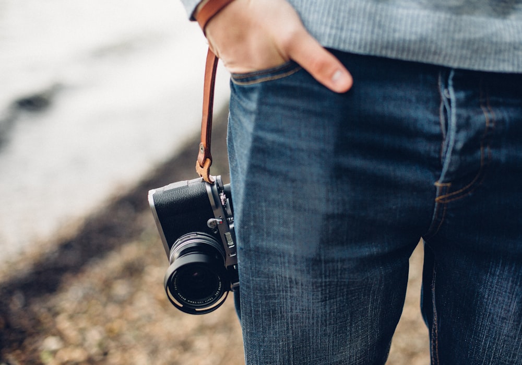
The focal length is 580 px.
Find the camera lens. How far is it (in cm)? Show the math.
Position in the image: (196, 273)
Opposite edges: (193, 313), (199, 233)
Apparent span = √((199 - 193)² + (313 - 233)²) = 80 px
True span ≈ 6.8 cm
Distance = focal length × true span / apparent span = 580 × 6.8 / 80 = 49.3 cm
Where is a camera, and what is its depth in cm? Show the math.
Position in the image: (197, 243)
Opposite edges: (190, 180), (205, 313)
Apparent span = √((205 - 190)² + (313 - 180)²) = 134 px
True span ≈ 11.5 cm
Distance = focal length × true span / apparent span = 580 × 11.5 / 134 = 49.8 cm
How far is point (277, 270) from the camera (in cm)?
40.5
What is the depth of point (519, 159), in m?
0.38
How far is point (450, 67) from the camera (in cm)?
37.2
